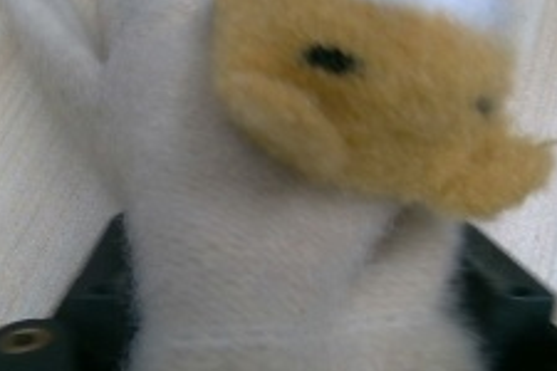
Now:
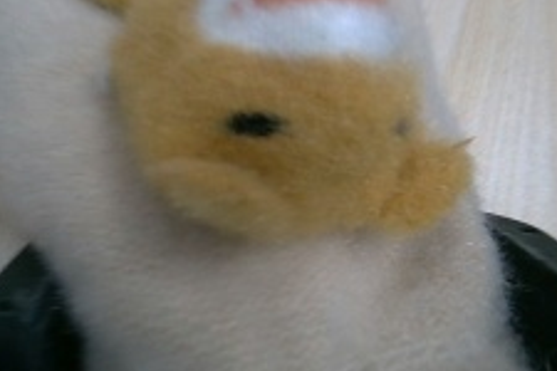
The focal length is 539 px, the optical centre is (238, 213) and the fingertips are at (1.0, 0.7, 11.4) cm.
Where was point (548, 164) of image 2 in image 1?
out of view
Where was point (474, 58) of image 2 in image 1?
[549, 71]
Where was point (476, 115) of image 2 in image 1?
[553, 131]
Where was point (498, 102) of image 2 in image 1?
out of view
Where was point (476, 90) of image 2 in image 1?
[552, 105]
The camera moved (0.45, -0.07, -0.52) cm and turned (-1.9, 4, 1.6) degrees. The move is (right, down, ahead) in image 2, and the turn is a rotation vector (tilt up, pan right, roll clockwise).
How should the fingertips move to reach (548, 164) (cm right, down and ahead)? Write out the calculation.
Same point in image 1: out of view, so can't triangulate
Estimated depth ~ 12.9 cm
Right of the camera = (x - centre x) * depth / focal length = (548 - 238) * 12.9 / 539 = 7.4 cm
Down from the camera = (y - centre y) * depth / focal length = (164 - 213) * 12.9 / 539 = -1.2 cm
From the fingertips = (right, down, depth) - fingertips = (7.4, -1.2, 12.9) - (1.0, 0.7, 11.4) = (6.4, -1.9, 1.5) cm
Would closing now pinch that exact spot? no
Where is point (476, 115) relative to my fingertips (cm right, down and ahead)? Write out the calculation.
Same point in image 1: (553, 131)
Lens distortion: small
With the camera's turn undone = (553, 131) rotated by (1.9, -4, -1.6) degrees = (504, 108)
Disparity in x = 504 - 476 = 28 px
Pixels from centre = 504 - 238 = 266 px
Depth = (focal length * move right - pixels from centre * move ahead) / disparity = (539 * 0.45 - 266 * (-0.52)) / 28 = (242.55 - (-138.32)) / 28 = 380.87 / 28 = 13.6 cm
Right of the camera = (x - centre x) * depth / focal length = (476 - 238) * 13.6 / 539 = 6.0 cm
Down from the camera = (y - centre y) * depth / focal length = (115 - 213) * 13.6 / 539 = -2.5 cm
From the fingertips = (right, down, depth) - fingertips = (6.0, -2.5, 13.6) - (1.0, 0.7, 11.4) = (5.0, -3.2, 2.2) cm
Would closing now pinch that exact spot? no
